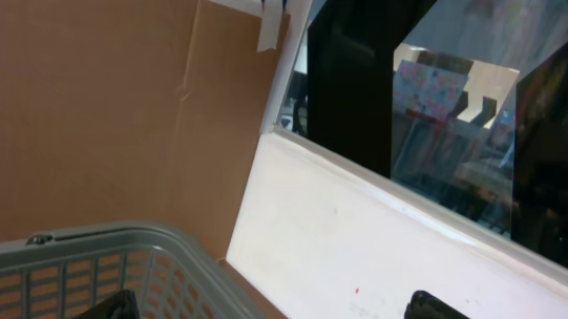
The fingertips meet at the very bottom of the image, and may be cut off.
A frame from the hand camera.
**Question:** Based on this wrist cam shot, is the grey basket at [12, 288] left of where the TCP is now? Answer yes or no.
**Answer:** Yes.

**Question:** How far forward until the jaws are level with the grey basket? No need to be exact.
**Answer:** 209 mm.

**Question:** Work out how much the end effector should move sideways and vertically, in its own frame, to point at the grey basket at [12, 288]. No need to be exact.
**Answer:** Left: 279 mm, down: 184 mm.

